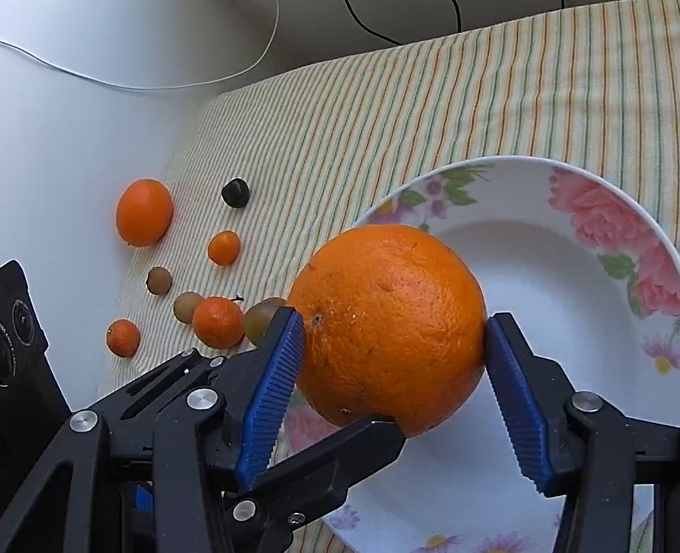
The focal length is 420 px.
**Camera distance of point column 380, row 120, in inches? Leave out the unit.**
10.4

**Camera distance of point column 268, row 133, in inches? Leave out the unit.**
13.9

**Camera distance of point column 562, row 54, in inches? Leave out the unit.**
7.3

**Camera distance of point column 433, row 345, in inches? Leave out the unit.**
4.2

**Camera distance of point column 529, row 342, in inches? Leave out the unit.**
6.2

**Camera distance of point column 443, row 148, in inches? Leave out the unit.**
8.8

